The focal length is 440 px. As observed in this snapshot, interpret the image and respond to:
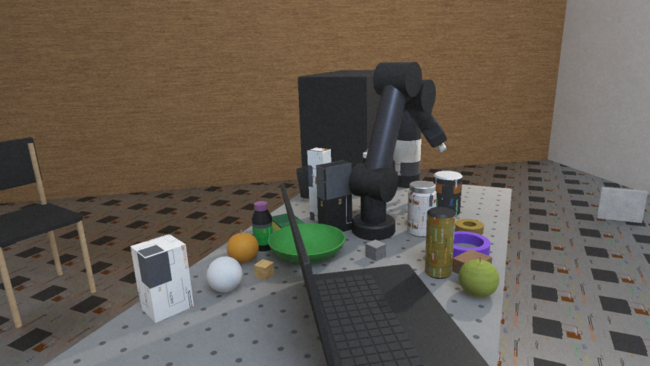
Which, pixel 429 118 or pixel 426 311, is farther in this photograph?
pixel 429 118

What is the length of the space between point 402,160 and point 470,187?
235mm

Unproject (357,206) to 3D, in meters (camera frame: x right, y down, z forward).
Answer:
(0.093, 0.068, 1.267)

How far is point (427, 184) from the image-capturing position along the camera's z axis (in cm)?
103.3

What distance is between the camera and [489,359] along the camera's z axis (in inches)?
25.04

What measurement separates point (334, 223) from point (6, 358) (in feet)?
5.968

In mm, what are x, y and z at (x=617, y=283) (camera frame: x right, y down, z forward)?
(1603, 550, 2401)

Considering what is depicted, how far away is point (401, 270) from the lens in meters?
0.873

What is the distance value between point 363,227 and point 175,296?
17.86 inches

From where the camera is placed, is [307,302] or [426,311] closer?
[426,311]

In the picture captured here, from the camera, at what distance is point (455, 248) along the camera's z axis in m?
0.933

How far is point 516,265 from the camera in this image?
2.631 metres

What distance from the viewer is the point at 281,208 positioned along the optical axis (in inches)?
50.18

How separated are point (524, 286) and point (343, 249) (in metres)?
1.798

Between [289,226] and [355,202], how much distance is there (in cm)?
32.0

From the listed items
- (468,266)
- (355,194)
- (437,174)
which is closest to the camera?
(468,266)

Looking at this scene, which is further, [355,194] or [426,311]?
[355,194]

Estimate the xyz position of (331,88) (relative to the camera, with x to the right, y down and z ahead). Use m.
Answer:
(0.029, -0.438, 2.026)

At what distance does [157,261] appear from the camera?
28.58 inches

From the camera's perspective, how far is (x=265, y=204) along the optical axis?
3.231 feet

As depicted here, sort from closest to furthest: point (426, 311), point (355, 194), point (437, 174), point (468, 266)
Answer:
point (426, 311) < point (468, 266) < point (355, 194) < point (437, 174)

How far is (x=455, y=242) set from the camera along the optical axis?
101.0cm

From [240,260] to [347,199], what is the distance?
306mm
